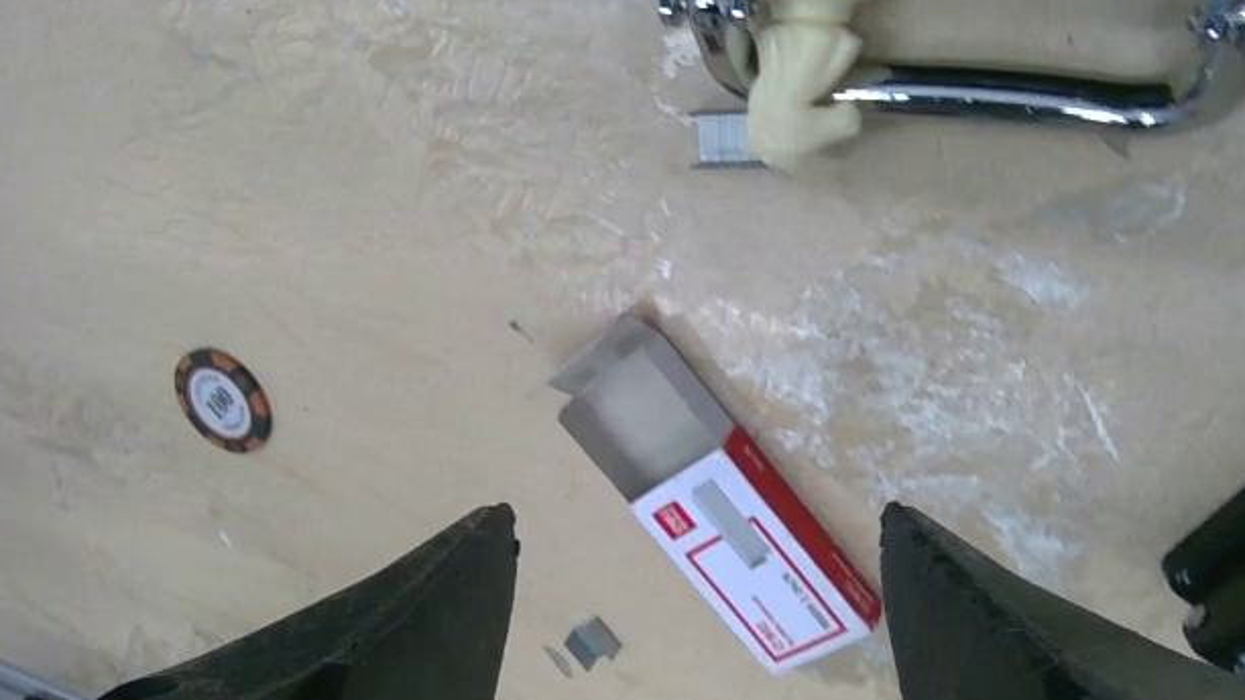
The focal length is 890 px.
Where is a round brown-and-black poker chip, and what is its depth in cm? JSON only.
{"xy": [218, 393], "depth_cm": 30.7}
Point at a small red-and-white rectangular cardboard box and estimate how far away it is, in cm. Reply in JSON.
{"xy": [717, 505], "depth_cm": 24.0}
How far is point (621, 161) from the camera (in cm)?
22.2
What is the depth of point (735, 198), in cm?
21.6
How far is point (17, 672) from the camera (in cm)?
45.8
